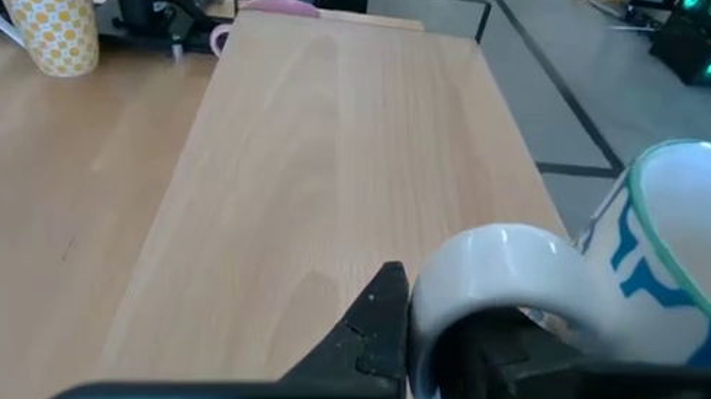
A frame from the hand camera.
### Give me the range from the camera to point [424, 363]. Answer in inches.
3 inches

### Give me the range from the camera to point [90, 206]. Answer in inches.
16 inches

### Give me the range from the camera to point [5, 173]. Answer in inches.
17 inches

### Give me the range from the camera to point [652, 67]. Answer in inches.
117 inches

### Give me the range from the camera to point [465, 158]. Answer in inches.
11 inches

